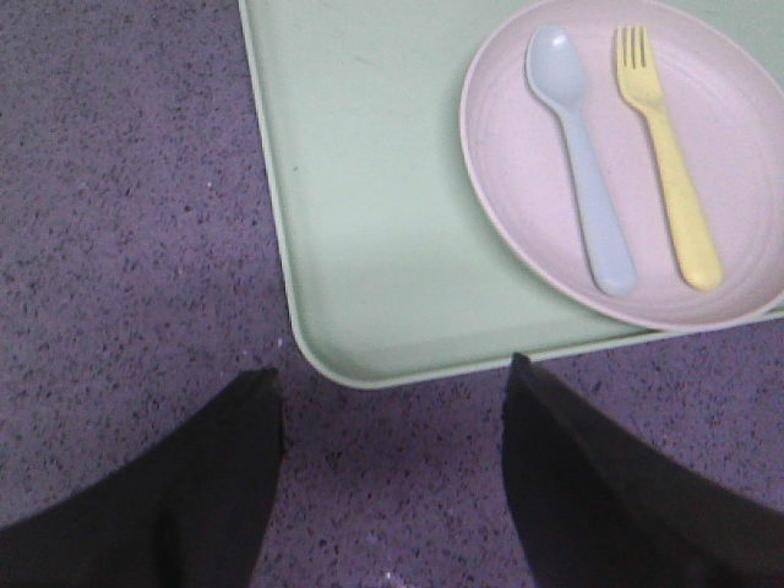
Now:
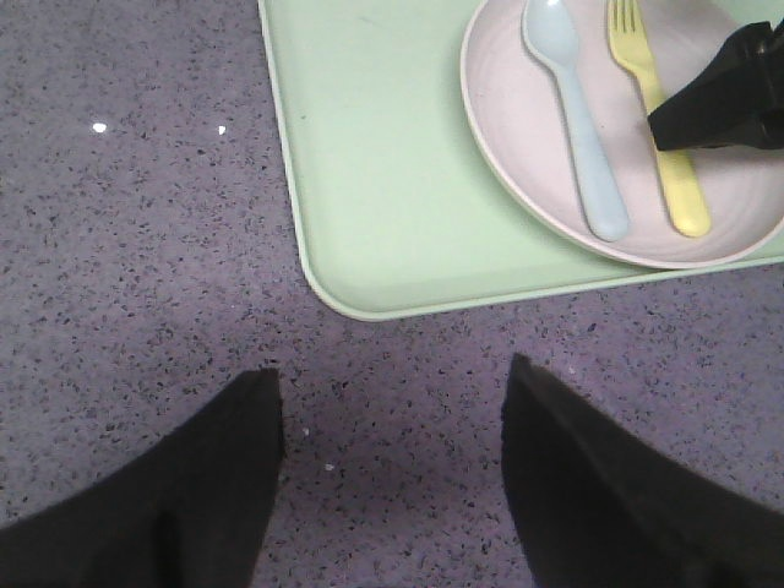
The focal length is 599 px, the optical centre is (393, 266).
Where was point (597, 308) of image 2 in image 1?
[602, 365]
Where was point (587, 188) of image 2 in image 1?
[592, 239]
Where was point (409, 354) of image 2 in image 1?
[407, 420]
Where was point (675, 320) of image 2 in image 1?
[684, 376]
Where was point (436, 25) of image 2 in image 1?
[437, 64]
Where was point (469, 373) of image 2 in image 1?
[469, 438]
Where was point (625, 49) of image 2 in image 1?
[634, 87]
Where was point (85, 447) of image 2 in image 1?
hidden
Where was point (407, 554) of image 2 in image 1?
out of view
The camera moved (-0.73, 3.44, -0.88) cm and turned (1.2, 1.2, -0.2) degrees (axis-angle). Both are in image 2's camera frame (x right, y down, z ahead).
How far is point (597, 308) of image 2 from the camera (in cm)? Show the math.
Same point in image 1: (602, 365)
Lens distortion: small
With the camera's turn undone = (602, 365) rotated by (-1.2, -1.2, 0.2) degrees = (588, 378)
Shift in y = 378 - 308 = 70 px
Pixels from centre = 378 - 266 = 112 px
Depth = (focal length · move down - pixels from centre · move ahead) / shift = (599 · 3.44 - 112 · (-0.88)) / 70 = (2060.56 - (-98.56)) / 70 = 2159.12 / 70 = 30.8 cm
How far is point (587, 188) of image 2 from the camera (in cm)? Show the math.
Same point in image 1: (592, 239)
Lens distortion: small
With the camera's turn undone = (592, 239) rotated by (-1.2, -1.2, 0.2) degrees = (578, 252)
Shift in y = 252 - 188 = 64 px
Pixels from centre = 252 - 266 = -14 px
Depth = (focal length · move down - pixels from centre · move ahead) / shift = (599 · 3.44 - (-14) · (-0.88)) / 64 = (2060.56 - 12.32) / 64 = 2048.24 / 64 = 32.0 cm
